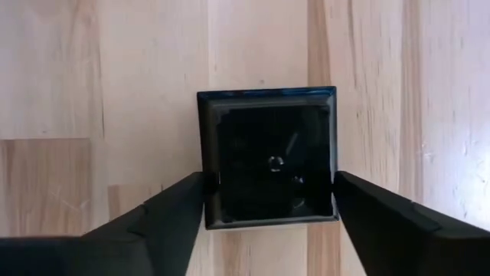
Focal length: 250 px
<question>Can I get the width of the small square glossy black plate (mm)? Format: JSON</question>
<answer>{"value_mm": 55}</answer>
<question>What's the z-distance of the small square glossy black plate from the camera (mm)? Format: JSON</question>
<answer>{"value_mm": 99}</answer>
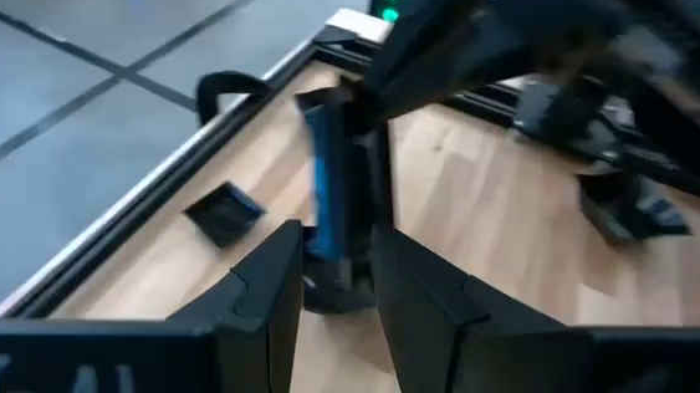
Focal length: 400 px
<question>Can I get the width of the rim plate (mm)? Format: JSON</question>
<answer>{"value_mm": 59}</answer>
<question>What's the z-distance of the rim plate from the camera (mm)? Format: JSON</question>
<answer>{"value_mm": 422}</answer>
